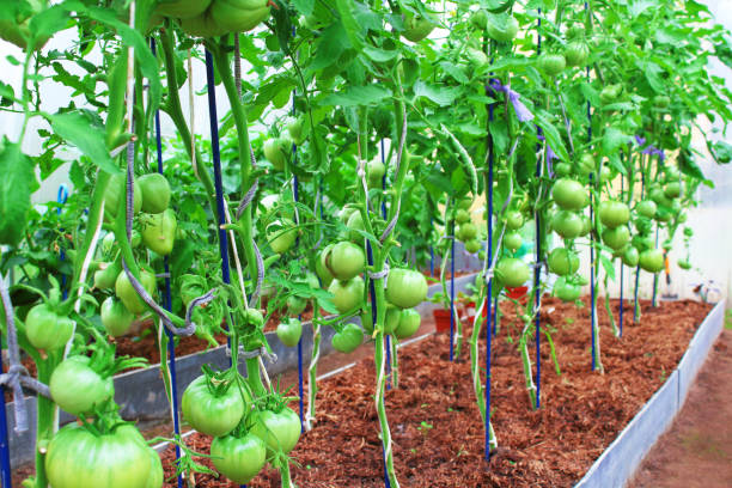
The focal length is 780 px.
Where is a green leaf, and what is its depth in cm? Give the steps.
Location: (84, 138)
Endpoints: (46, 114), (119, 170)
Apparent size = √((119 − 46)² + (170 − 114)²) = 92 px
Physical size ≈ 8.9 cm
Distance = focal length × physical size / apparent size = 780 × 8.9 / 92 = 75.5 cm
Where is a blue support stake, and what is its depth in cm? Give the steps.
Location: (489, 296)
Endpoints: (486, 457), (489, 91)
Apparent size = √((489 − 486)² + (457 − 91)²) = 366 px
Physical size ≈ 81.9 cm
Distance = focal length × physical size / apparent size = 780 × 81.9 / 366 = 174.5 cm
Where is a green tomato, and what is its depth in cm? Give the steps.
Location: (213, 407)
Endpoints: (181, 403), (246, 409)
Apparent size = √((246 − 181)² + (409 − 403)²) = 65 px
Physical size ≈ 8.5 cm
Distance = focal length × physical size / apparent size = 780 × 8.5 / 65 = 102.0 cm
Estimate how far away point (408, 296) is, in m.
1.33
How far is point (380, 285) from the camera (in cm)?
137.6
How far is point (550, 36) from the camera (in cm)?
196.7
